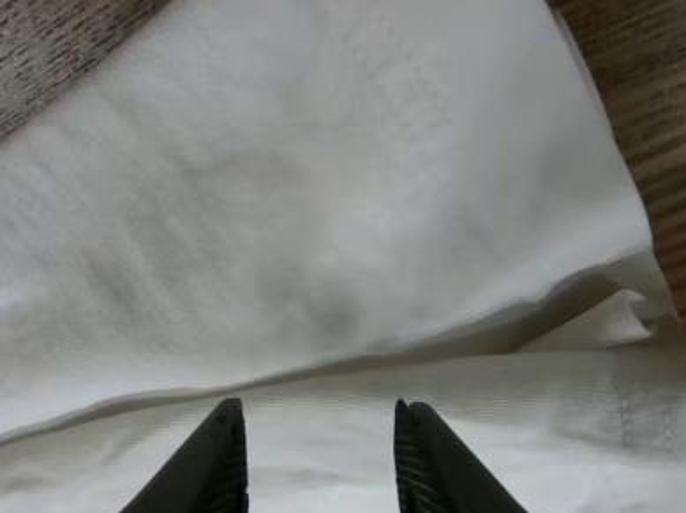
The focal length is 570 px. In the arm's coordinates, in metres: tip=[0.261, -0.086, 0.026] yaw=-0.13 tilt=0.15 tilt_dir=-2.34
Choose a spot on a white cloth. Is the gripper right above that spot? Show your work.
White cloth: pixel (316, 201)
Where the gripper would land: (347, 298)
Gap right in the image ≈ -0.006 m
Gap up in the image ≈ 0.022 m
Image right, in the arm's axes = (cos(yaw), sin(yaw)) = (cos(-0.13), sin(-0.13)) = (0.992, -0.130)
Image up, in the arm's axes = (-sin(yaw), cos(yaw)) = (0.130, 0.992)
Move = gap right · image right + gap up · image up = -0.006 · (0.992, -0.130) + 0.022 · (0.130, 0.992) = (-0.003, 0.023) m
Goal = tip + move = (0.261, -0.086) + (-0.003, 0.023) = (0.258, -0.063) m
Distance to move = √((-0.003)² + 0.023²) = 0.023 m
Lined up (within 0.02 m)? 0.023 ≥ 0.02, so no
